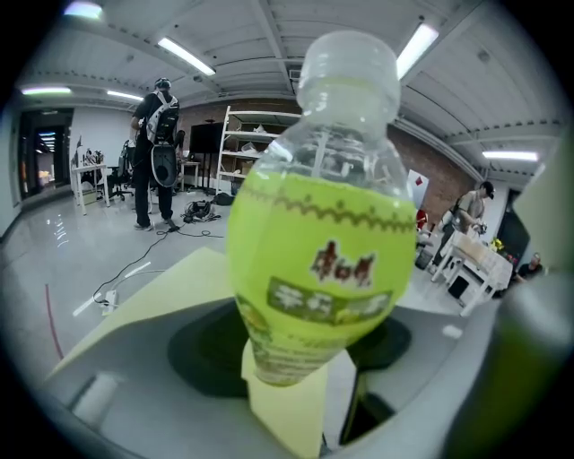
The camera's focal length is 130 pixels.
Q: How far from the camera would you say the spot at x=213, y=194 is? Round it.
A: Around 290 cm
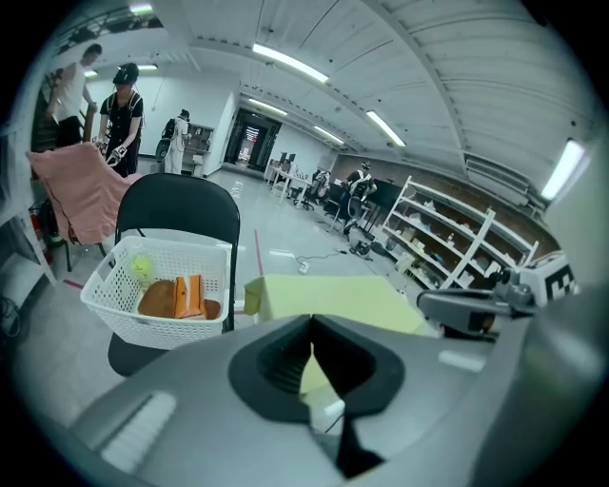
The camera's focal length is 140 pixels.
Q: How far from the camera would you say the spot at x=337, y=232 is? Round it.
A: Around 322 cm
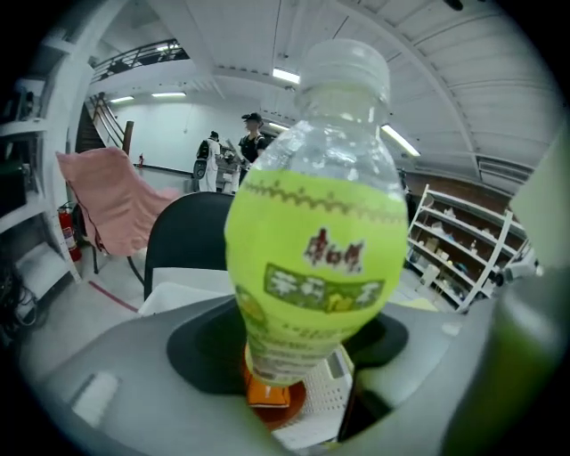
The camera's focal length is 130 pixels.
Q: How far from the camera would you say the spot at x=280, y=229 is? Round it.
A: Around 6 cm
